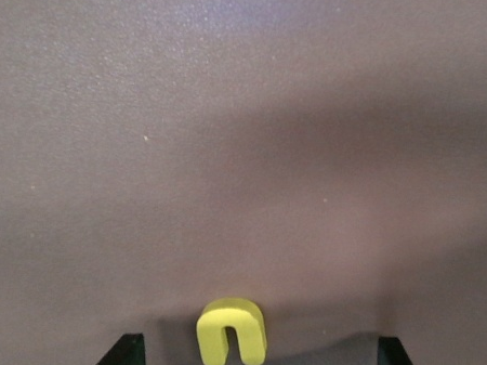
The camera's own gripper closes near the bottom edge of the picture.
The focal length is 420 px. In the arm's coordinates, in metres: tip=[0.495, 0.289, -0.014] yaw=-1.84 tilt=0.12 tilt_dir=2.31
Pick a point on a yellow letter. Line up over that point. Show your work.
Yellow letter: pixel (238, 313)
Spot straight below the gripper: (265, 348)
Offset right in the picture ≈ -0.007 m
Offset up in the picture ≈ 0.022 m
Picture right, in the arm's axes = (cos(yaw), sin(yaw)) = (cos(-1.84), sin(-1.84)) = (-0.266, -0.964)
Picture up, in the arm's axes = (-sin(yaw), cos(yaw)) = (0.964, -0.266)
Move = offset right × picture right + offset up × picture up = -0.007 × (-0.266, -0.964) + 0.022 × (0.964, -0.266) = (0.023, 0.001) m
Target = tip + move = (0.495, 0.289) + (0.023, 0.001) = (0.518, 0.290) m
Length of the move = √(0.023² + 0.001²) = 0.023 m
Already lined up (within 0.02 m)? 0.023 ≥ 0.02, so no
